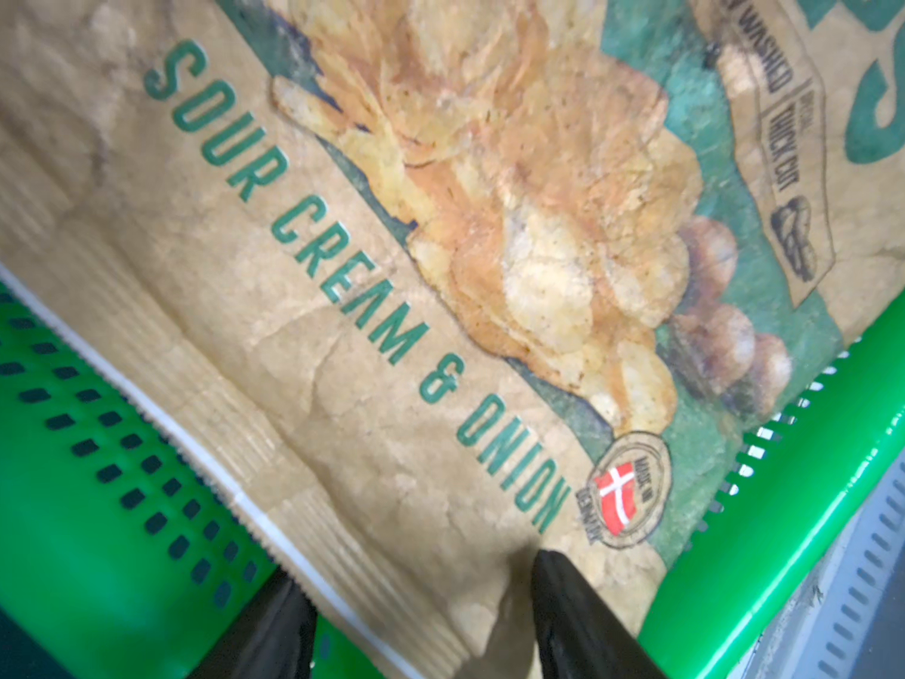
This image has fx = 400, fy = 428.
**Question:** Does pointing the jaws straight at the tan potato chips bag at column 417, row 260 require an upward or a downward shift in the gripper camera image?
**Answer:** up

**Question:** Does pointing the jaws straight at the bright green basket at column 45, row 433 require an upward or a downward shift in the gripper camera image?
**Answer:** up

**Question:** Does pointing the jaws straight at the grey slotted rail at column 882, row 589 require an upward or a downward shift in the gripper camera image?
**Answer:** down

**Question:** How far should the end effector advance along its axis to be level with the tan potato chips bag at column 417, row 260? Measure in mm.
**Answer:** 25 mm

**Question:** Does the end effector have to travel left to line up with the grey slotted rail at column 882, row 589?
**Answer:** nope

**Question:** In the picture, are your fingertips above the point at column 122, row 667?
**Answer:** yep

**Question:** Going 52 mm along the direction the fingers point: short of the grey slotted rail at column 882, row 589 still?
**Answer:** yep

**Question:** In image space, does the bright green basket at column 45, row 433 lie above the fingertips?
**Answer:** yep

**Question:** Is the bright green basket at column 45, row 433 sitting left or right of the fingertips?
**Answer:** left

